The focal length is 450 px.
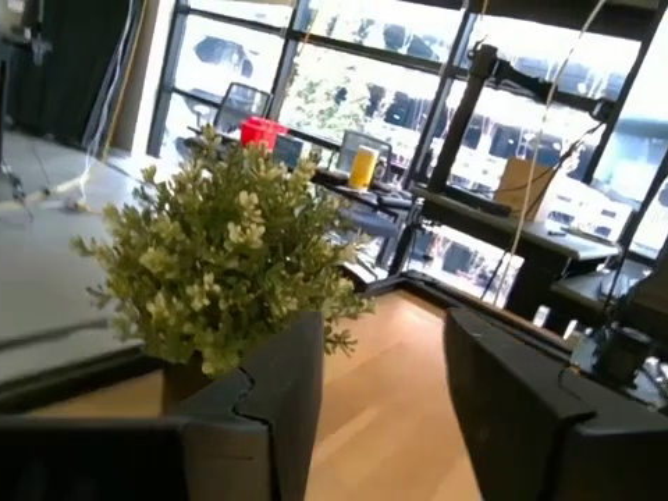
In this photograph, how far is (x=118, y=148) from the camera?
406.2 centimetres

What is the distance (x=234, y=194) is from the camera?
11.07 inches

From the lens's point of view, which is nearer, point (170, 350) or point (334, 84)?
point (170, 350)

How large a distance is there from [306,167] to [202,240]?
83 mm

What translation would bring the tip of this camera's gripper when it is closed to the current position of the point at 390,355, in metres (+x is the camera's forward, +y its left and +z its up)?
(0.474, -0.062, -0.116)

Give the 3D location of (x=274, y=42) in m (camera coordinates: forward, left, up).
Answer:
(3.672, 0.483, 1.693)

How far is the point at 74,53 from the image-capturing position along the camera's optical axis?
11.930 feet

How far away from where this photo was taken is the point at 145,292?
25.7 centimetres

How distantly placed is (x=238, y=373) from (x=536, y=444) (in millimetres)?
46

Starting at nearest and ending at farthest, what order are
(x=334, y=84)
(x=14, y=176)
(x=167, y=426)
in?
(x=167, y=426) < (x=14, y=176) < (x=334, y=84)

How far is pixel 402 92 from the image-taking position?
133.62 inches

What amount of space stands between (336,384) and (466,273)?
8.741 feet

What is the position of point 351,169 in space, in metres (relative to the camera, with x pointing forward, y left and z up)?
(2.413, -0.092, 0.434)

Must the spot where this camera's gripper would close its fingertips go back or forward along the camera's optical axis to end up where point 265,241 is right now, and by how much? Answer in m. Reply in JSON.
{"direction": "forward", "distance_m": 0.169}

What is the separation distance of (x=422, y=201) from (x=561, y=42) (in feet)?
7.92

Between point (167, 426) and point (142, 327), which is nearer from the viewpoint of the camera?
point (167, 426)

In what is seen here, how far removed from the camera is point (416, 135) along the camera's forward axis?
3.40 m

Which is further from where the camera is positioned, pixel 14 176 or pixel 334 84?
pixel 334 84

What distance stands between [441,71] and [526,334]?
9.627ft

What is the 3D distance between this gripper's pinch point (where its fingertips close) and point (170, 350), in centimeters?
18.1

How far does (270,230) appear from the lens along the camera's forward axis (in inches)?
11.02

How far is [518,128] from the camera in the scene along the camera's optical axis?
2.87 m

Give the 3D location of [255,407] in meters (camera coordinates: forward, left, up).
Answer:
(0.062, 0.011, -0.022)

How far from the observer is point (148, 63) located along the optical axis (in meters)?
3.88

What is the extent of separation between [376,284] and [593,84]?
2702mm

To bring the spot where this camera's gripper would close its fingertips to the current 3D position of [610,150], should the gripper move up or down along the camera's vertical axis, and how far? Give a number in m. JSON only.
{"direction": "up", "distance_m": 0.214}

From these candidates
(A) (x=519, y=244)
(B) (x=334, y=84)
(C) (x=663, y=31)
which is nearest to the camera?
(C) (x=663, y=31)
